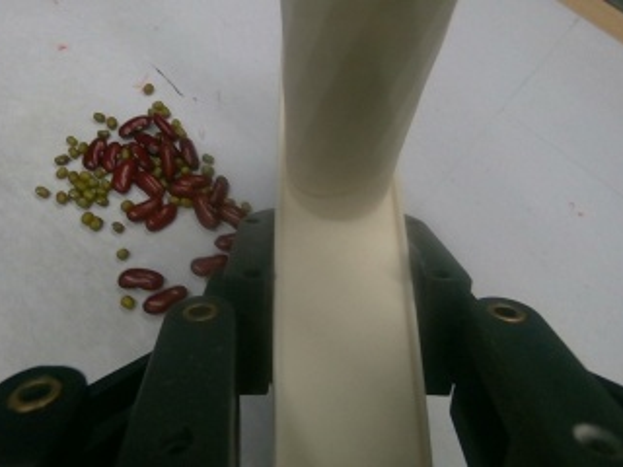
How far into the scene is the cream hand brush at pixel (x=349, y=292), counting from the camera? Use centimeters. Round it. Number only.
9

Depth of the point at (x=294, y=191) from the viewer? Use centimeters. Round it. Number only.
10

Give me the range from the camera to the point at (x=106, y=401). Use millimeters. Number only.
63

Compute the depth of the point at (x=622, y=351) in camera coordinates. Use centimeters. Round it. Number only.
20

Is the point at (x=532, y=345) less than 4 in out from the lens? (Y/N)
Y

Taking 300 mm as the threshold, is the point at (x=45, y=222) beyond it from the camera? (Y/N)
N

